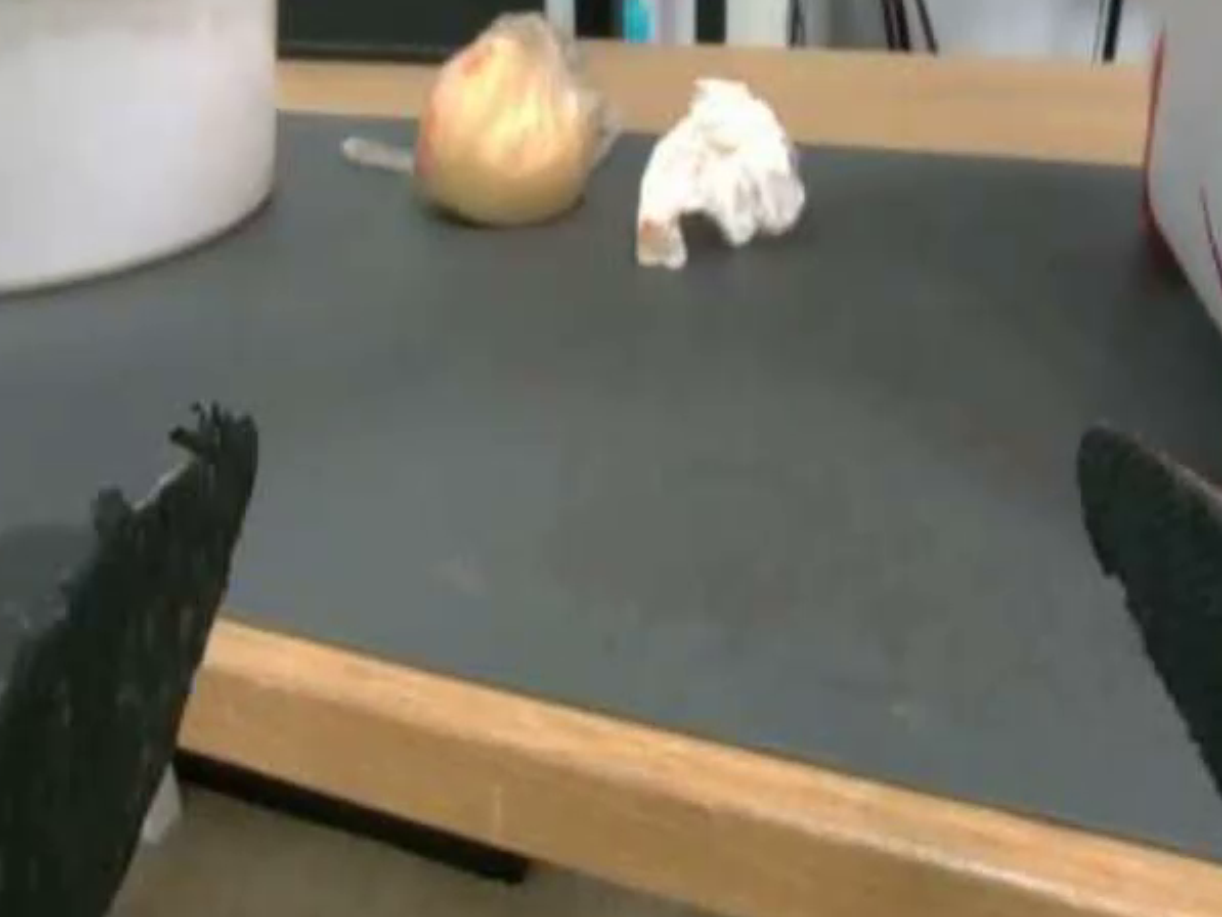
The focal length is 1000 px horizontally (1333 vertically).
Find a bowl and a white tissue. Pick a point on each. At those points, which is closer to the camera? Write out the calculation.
Bowl: at (7, 113), depth ≈ 37.9 cm
White tissue: at (723, 164), depth ≈ 43.2 cm
Comparison: 37.9 < 43.2
Closer to the camera: bowl
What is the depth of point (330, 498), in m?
0.293
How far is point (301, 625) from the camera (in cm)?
25.0
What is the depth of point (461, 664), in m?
0.239
